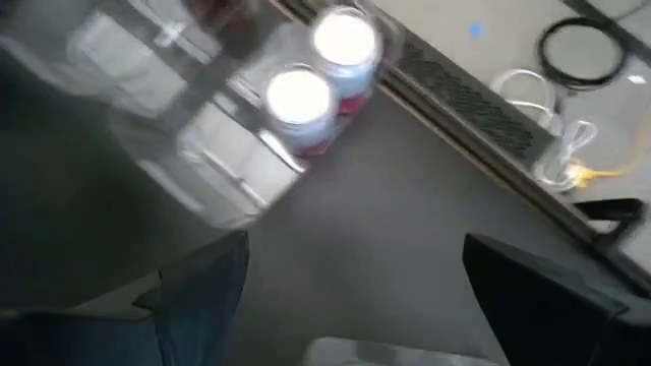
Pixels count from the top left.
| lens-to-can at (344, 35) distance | 293 millimetres |
